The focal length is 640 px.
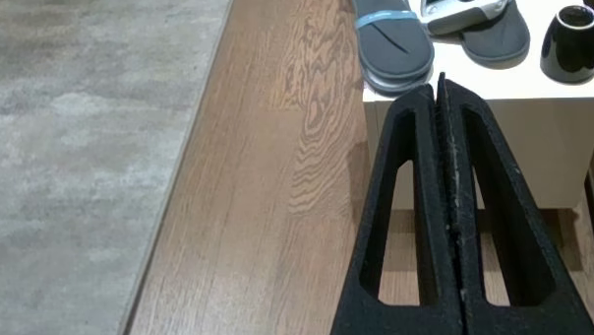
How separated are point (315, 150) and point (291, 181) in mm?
101

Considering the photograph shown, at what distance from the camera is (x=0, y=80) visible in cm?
177.5

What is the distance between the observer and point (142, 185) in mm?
1470

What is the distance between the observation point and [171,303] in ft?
4.193

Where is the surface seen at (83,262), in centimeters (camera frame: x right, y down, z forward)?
(-43.6, 19.0, 136.6)

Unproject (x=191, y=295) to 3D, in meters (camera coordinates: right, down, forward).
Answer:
(-0.206, 0.245, 1.283)

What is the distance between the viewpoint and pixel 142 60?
174.2cm

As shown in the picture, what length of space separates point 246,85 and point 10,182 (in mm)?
584

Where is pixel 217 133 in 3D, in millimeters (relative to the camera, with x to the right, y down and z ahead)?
(-191, -86, 1540)

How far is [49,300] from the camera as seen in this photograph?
1.323 meters

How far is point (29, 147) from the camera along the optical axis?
1.600 meters

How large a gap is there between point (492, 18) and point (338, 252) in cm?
55.5

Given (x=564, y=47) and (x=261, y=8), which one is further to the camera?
(x=261, y=8)

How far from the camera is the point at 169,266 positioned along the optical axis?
1333 mm

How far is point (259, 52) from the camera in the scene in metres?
1.706

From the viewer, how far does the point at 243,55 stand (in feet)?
5.586

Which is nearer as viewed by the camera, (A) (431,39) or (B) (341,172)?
(A) (431,39)

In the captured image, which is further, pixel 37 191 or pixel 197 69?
pixel 197 69

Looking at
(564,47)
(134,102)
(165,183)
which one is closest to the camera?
(564,47)

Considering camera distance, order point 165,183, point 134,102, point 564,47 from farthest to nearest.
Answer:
1. point 134,102
2. point 165,183
3. point 564,47

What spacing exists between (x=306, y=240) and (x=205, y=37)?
73.2 centimetres

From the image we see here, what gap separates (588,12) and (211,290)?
859 millimetres

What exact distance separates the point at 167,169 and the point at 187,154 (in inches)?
2.34
